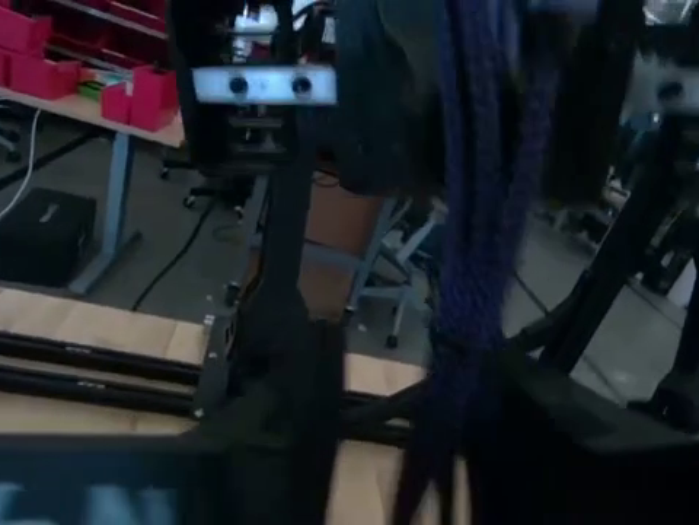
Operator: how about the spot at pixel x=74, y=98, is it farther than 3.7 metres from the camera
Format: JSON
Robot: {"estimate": false}
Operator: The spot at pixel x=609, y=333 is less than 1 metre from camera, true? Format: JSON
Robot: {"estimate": false}
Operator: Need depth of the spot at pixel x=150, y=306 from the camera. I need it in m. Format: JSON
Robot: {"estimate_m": 2.04}
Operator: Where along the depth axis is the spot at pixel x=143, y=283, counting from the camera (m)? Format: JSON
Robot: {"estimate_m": 2.17}
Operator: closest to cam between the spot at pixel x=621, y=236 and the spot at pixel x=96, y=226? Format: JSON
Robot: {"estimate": "spot at pixel x=621, y=236"}
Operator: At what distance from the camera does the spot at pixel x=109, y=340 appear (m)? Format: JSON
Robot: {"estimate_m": 0.62}
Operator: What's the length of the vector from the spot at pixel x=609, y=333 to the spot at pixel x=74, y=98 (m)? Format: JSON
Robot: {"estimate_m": 3.37}
